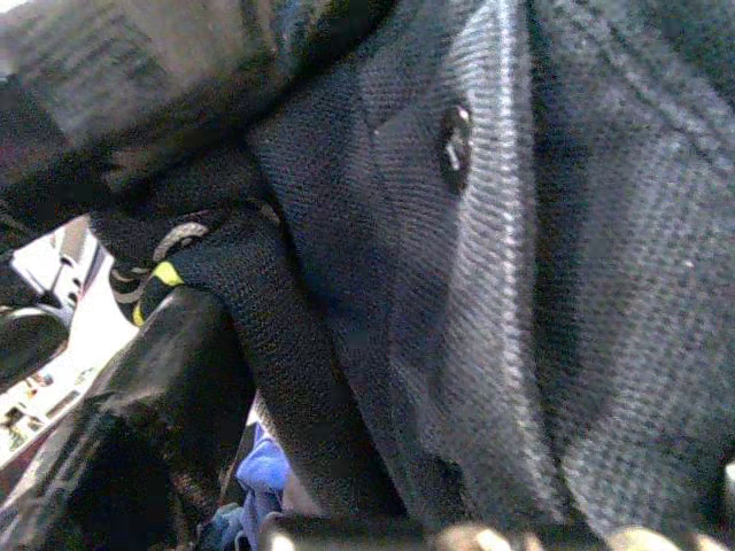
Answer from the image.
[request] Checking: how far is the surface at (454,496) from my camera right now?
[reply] Roughly 7.2 centimeters.
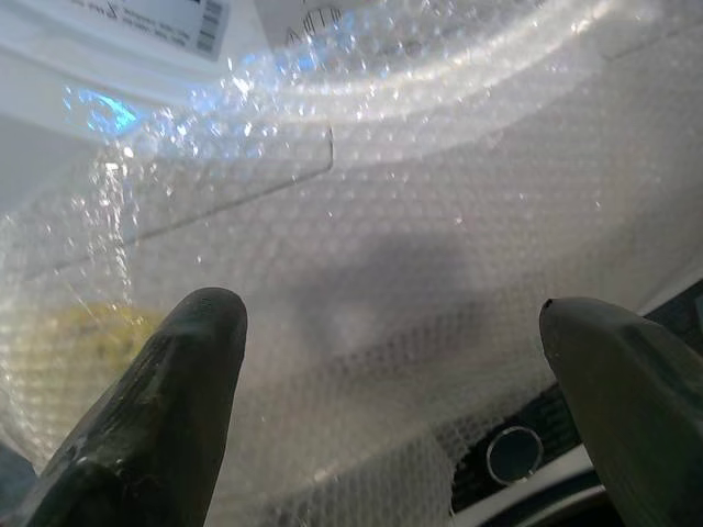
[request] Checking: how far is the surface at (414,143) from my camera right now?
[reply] Roughly 20.1 centimeters.
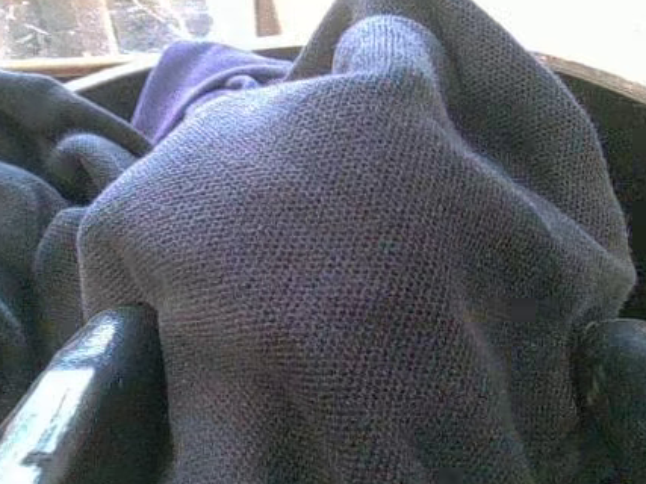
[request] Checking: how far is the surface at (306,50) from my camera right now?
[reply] Roughly 12.7 centimeters.
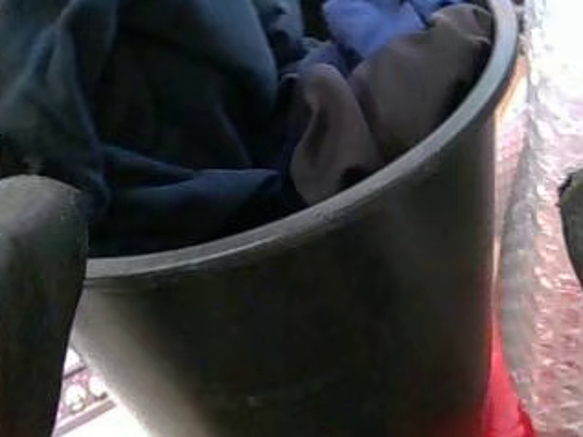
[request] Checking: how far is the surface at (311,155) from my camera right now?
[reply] Roughly 31.1 centimeters.
